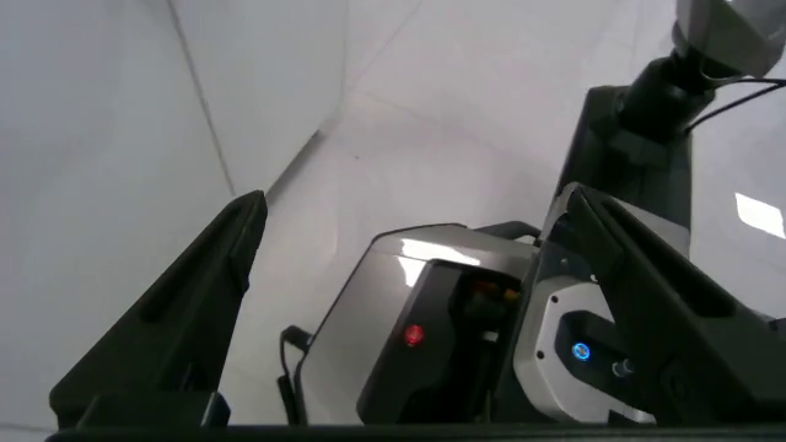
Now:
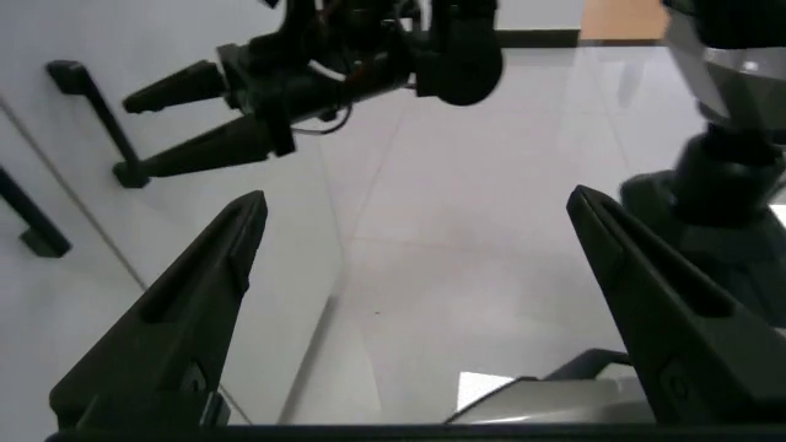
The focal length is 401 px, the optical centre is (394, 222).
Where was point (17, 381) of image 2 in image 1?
[87, 71]
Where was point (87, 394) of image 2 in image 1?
on the gripper
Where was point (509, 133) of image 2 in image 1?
[531, 34]
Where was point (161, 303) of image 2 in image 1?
on the gripper
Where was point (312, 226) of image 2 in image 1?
[321, 55]
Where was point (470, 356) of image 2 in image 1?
[423, 214]
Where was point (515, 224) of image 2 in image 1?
[502, 120]
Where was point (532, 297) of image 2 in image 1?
[491, 185]
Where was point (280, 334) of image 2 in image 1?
[272, 139]
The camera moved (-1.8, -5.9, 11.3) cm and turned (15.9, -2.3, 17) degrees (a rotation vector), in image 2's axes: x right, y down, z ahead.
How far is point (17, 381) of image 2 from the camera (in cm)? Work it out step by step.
In image 1: (87, 71)
Lens distortion: too large to triangulate
Depth by eye ≈ 27.2 cm
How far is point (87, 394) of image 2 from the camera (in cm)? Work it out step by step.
In image 1: it moves with the camera, so can't triangulate
Depth by eye ≈ 6.5 cm
